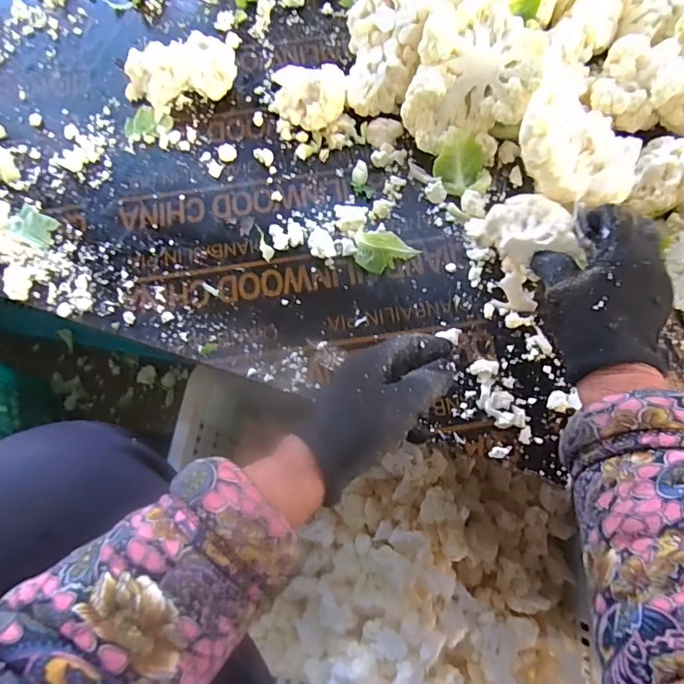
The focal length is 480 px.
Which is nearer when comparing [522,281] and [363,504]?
[522,281]

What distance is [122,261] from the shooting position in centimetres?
49.2

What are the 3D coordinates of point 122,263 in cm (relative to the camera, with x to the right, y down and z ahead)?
(-22.3, -8.0, 49.1)

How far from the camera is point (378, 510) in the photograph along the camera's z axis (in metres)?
0.553

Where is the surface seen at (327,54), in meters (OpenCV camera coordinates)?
(-0.017, -0.342, 0.572)

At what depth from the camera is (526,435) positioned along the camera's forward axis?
430 millimetres

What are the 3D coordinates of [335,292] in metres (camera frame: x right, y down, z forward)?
(-0.006, -0.049, 0.479)

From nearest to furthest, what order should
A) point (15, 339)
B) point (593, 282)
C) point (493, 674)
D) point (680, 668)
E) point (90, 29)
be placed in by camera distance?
1. point (680, 668)
2. point (593, 282)
3. point (493, 674)
4. point (90, 29)
5. point (15, 339)

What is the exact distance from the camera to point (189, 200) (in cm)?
51.4

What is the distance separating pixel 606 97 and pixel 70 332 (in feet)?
2.727

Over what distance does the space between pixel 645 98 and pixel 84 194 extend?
0.581 meters

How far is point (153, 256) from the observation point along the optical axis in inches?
19.46

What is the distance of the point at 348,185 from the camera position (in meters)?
0.514

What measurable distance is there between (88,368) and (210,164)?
1.557ft

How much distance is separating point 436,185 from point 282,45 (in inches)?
10.55

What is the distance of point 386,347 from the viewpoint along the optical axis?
342 mm

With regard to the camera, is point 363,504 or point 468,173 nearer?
point 468,173

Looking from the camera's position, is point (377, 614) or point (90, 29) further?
point (90, 29)

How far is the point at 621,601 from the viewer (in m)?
0.272

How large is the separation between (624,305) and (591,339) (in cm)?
3.3

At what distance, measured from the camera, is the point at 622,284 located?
0.339 m

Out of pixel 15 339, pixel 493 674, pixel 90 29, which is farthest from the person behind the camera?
pixel 15 339

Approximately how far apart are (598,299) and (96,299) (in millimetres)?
449
